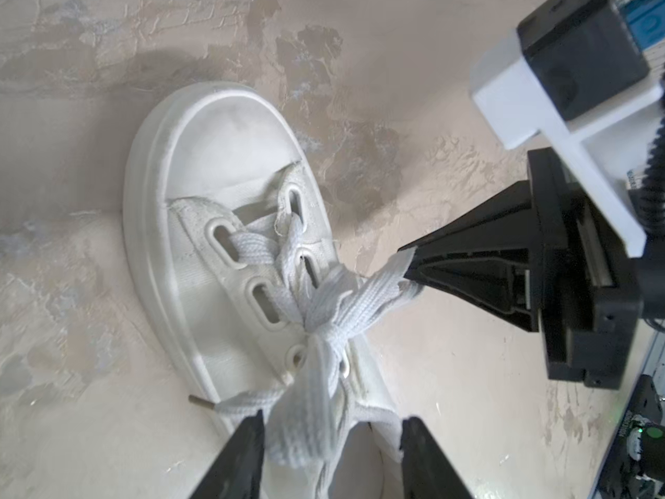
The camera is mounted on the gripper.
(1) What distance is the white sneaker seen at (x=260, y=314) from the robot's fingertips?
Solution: 66mm
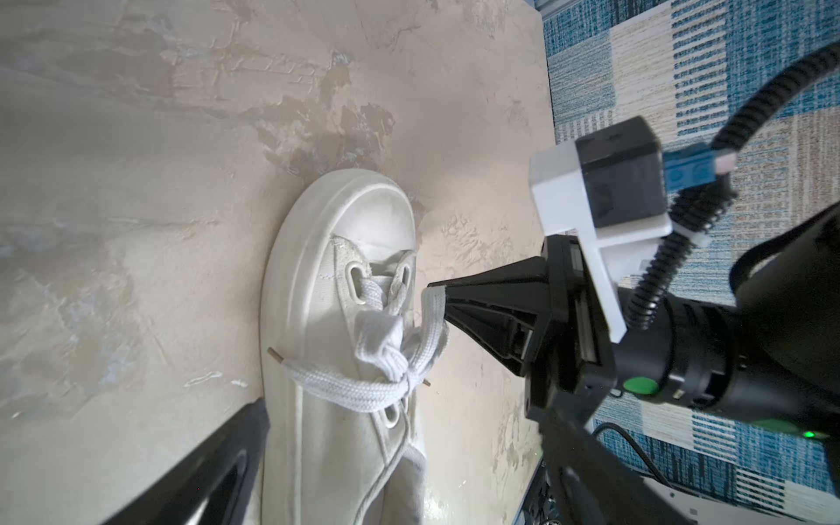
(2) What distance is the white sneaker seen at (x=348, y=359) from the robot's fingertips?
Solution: 69mm
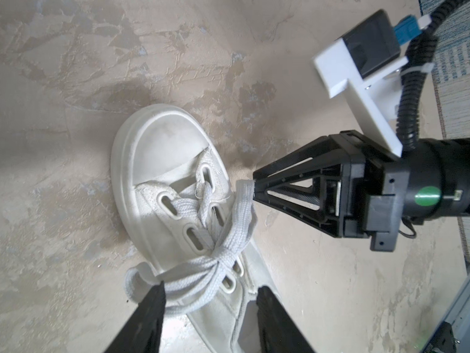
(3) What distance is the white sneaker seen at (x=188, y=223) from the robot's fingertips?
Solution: 70mm
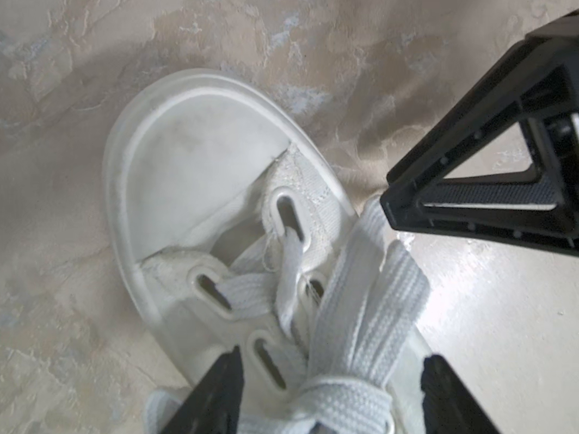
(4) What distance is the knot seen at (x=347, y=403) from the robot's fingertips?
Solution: 17mm
